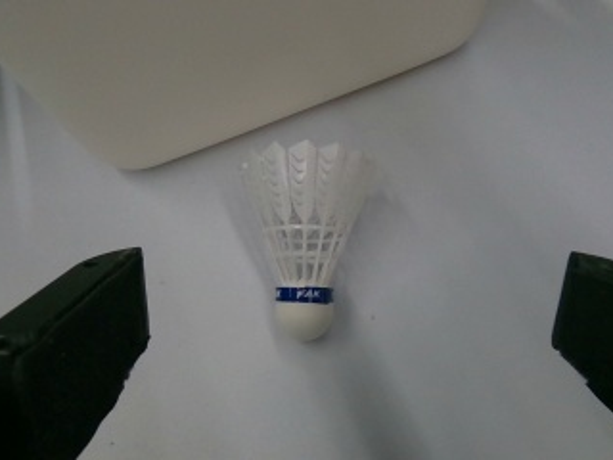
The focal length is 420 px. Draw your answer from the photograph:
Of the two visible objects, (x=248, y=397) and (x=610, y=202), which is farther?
(x=610, y=202)

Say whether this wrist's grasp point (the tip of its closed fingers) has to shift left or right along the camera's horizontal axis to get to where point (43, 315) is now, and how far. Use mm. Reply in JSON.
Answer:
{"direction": "left", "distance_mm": 45}

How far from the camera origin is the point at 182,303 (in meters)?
0.203

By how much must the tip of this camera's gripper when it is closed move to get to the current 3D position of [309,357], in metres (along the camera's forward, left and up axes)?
(0.075, 0.008, -0.051)

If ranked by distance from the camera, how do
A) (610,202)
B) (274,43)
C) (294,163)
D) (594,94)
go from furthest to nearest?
(594,94) > (610,202) > (274,43) > (294,163)

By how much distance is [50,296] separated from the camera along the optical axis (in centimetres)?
6.3

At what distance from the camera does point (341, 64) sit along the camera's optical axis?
218mm

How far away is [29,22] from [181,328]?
135 millimetres

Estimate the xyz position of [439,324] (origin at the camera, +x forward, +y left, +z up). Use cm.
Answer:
(18.9, -6.1, -4.3)

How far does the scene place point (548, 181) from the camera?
8.51 inches

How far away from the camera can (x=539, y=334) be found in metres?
0.183

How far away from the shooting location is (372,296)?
0.197 m

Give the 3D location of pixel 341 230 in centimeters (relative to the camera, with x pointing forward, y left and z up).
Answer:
(17.9, -1.5, 0.0)

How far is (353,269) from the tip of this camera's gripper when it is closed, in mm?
93

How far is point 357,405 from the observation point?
177mm

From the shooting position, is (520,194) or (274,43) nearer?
(274,43)

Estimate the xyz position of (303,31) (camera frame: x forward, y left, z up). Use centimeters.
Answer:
(18.9, 0.1, 9.0)

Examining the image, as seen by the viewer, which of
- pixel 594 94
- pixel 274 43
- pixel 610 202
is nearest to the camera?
pixel 274 43

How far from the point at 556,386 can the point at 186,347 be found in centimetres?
16.2

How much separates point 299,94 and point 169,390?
161mm

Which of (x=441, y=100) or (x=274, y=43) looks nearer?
(x=274, y=43)

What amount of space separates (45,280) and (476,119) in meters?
0.250

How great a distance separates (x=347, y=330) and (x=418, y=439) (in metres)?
0.053

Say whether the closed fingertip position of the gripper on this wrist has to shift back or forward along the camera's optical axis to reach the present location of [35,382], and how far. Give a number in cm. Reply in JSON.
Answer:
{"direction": "back", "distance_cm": 6.0}

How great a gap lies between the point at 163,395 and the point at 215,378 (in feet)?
0.079

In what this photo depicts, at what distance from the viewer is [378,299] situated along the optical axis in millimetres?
196

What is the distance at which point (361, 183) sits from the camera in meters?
0.178
